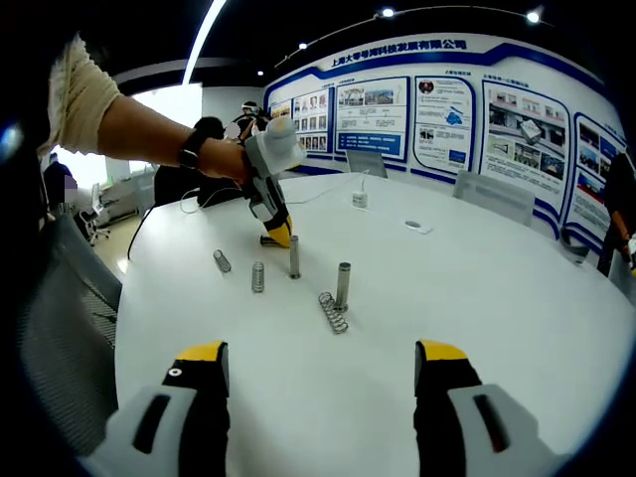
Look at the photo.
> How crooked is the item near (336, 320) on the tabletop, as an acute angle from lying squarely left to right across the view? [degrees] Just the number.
74
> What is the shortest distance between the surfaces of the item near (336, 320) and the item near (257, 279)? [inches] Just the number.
2.7
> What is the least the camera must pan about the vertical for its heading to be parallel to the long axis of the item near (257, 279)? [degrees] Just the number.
11
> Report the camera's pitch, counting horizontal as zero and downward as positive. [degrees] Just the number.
25
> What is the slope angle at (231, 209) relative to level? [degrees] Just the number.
0
